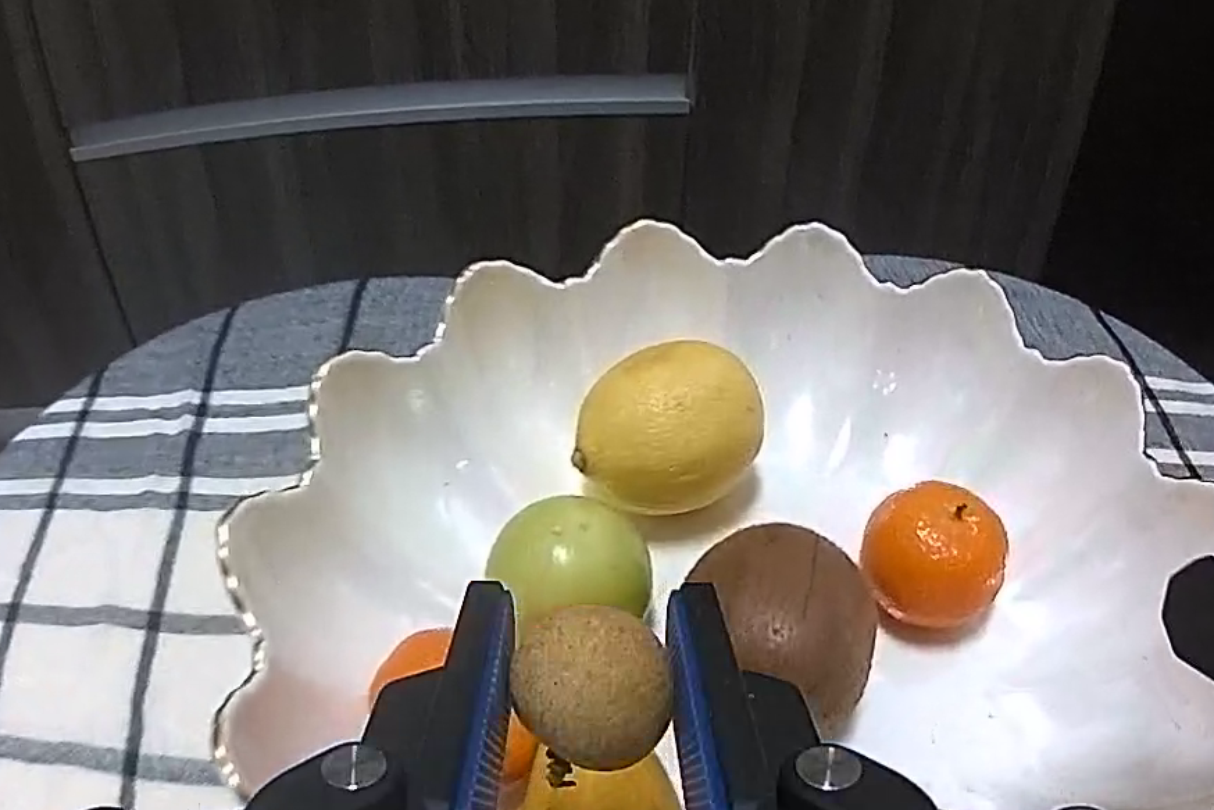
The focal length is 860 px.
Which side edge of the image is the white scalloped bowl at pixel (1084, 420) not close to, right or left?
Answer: left
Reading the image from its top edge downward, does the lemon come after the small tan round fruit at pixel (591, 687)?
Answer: no
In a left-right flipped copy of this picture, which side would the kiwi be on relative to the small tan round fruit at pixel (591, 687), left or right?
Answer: left
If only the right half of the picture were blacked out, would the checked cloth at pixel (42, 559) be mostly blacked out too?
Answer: no
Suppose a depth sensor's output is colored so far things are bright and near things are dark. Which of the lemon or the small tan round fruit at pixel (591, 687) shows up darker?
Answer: the small tan round fruit
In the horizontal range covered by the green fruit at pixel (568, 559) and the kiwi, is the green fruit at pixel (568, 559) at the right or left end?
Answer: left
